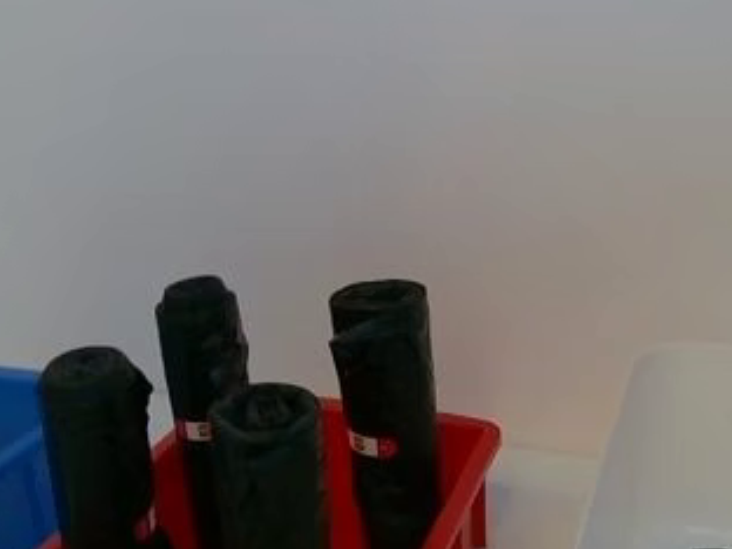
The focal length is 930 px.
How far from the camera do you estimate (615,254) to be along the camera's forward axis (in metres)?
0.543

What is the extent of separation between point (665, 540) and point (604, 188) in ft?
0.667

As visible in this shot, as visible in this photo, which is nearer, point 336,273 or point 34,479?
point 34,479

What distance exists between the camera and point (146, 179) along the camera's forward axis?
657 mm

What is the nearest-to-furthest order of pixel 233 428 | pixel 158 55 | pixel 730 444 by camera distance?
pixel 233 428, pixel 730 444, pixel 158 55

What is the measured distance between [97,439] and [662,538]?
30.2 cm

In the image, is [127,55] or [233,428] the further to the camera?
[127,55]

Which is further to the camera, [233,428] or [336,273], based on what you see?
[336,273]

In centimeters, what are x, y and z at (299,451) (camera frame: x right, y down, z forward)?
(-2.3, 6.3, 33.3)

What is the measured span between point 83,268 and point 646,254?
0.409 meters

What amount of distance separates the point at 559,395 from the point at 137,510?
296 millimetres

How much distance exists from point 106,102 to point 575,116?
0.319 m

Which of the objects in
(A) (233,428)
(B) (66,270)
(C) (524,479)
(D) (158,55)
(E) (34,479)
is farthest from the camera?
(B) (66,270)

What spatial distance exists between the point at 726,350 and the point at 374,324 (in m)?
0.193

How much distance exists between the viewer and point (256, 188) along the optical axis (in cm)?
62.6

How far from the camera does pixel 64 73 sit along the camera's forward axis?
0.653 metres

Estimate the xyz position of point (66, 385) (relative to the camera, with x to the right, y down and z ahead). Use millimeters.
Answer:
(-114, 43, 372)

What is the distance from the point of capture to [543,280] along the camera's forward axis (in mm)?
568

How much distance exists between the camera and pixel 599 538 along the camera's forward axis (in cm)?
37.2

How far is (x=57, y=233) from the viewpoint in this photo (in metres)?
0.703

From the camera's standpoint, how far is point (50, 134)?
675 millimetres

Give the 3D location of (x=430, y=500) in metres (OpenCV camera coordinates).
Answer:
(0.033, 0.115, 0.466)

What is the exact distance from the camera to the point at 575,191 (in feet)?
1.771
